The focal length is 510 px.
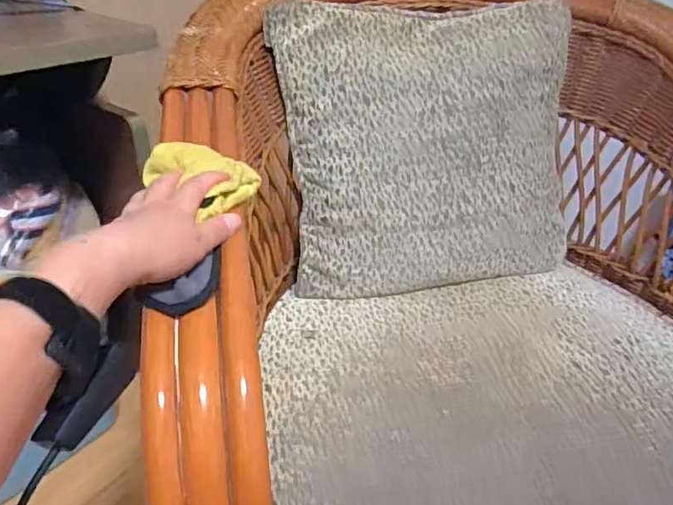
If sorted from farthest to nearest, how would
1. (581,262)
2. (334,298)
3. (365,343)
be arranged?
(581,262)
(334,298)
(365,343)

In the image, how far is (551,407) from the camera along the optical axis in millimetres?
557

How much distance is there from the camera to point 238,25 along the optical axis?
66.0 centimetres

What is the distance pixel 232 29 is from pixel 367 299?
403mm

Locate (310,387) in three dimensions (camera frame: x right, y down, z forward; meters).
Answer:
(-0.029, 0.152, 0.574)

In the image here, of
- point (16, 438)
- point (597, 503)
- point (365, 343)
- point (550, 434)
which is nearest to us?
point (16, 438)

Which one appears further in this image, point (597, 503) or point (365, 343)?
point (365, 343)

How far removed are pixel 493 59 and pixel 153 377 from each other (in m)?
0.589

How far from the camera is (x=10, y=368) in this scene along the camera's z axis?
0.259m

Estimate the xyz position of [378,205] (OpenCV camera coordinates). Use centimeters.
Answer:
(5.7, -6.3, 67.6)

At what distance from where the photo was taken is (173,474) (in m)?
0.352

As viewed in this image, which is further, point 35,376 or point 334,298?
point 334,298

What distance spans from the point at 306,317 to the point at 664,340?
18.99 inches

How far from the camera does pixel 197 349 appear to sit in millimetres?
381

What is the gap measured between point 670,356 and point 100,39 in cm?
81.4

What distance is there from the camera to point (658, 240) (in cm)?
75.7

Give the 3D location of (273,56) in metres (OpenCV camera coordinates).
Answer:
(-0.086, -0.270, 0.696)

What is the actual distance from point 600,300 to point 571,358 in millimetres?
169

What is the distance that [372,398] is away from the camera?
22.21 inches

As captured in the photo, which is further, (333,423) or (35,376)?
(333,423)

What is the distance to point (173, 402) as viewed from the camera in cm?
36.4

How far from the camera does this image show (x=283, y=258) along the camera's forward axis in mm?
761

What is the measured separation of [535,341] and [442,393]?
0.502 ft
